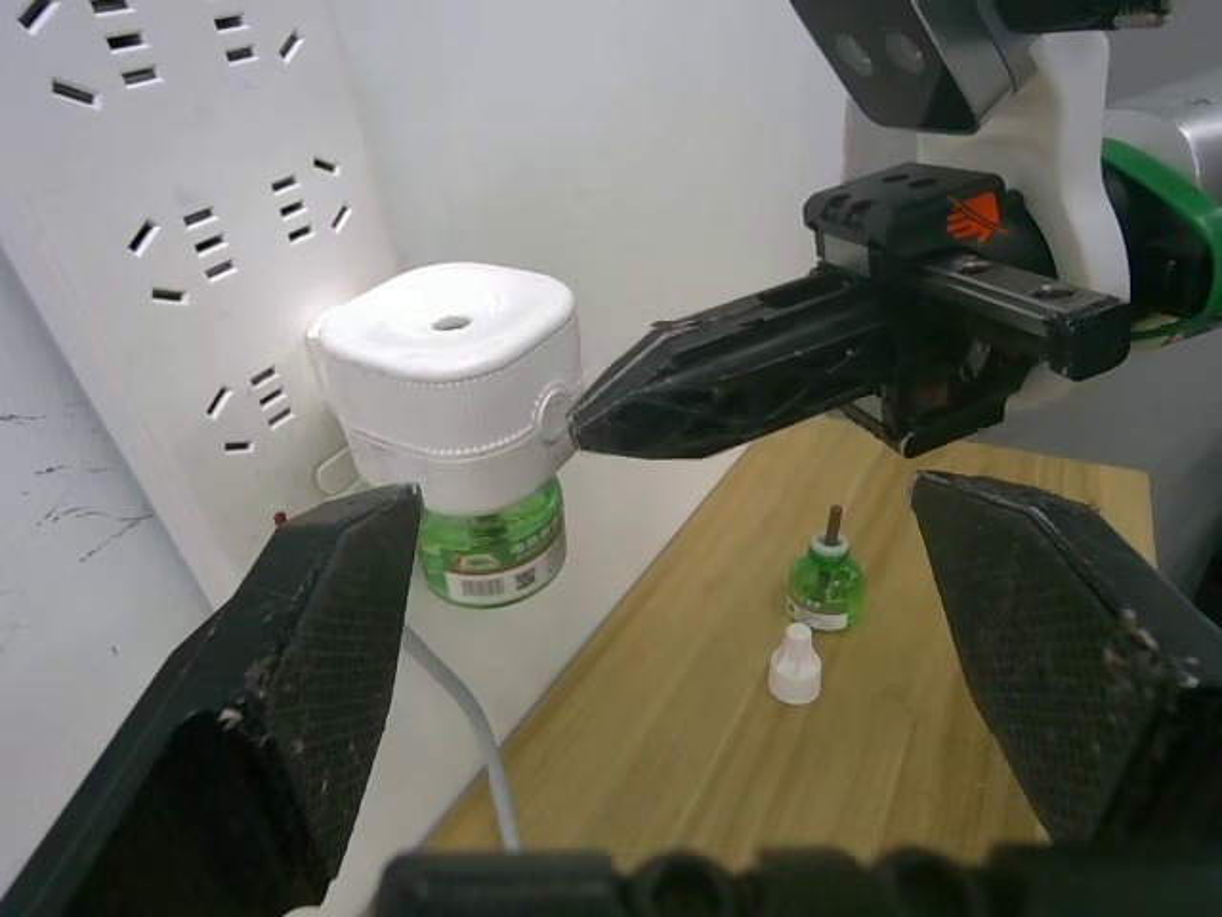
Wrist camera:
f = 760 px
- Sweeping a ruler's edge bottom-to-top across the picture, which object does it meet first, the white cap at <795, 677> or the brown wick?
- The white cap
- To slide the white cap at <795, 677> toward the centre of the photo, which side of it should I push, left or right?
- Right
